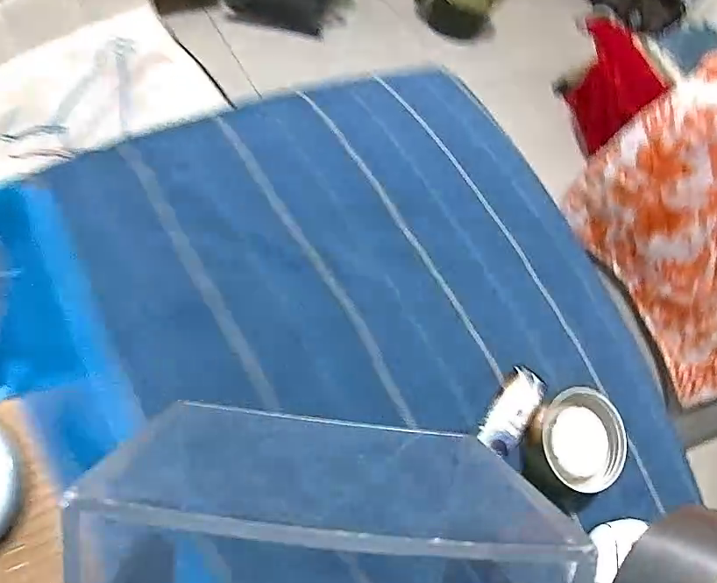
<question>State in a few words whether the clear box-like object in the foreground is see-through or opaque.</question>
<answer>It is see-through.</answer>
<question>what is distance of the spot at pixel [542, 118] to the camera
Give it in mm.</question>
<answer>about 1575 mm</answer>
<question>Is the spot at pixel [558, 150] further away from the camera than the blue striped tabletop seen at [302, 253]? True or false?</question>
<answer>true</answer>
<question>What's the range from the camera to the spot at pixel [474, 378]? Give it in mm.</question>
<answer>about 337 mm</answer>
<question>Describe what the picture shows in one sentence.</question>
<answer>A blue surface with pale stripes holds a clear plastic box-like object, a small cylindrical item and a round container with a pale top, with a tiled floor and patterned fabrics around it.</answer>
<question>How far are the spot at pixel [239, 15] and the blue striped tabletop seen at [302, 253] from each other? Give it in mm.</question>
<answer>about 1511 mm</answer>
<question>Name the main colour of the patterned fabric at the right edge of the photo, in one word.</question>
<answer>Orange</answer>
